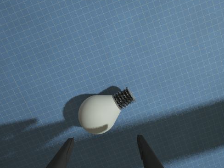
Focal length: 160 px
On the wrist cam picture, the bulb is away from where the fingers aim, vertically, by 0.011 meters up.
The approach-axis offset between the TCP and the bulb is 0.044 meters.
The side offset from the fingertips to the bulb works out to 0.004 meters left.
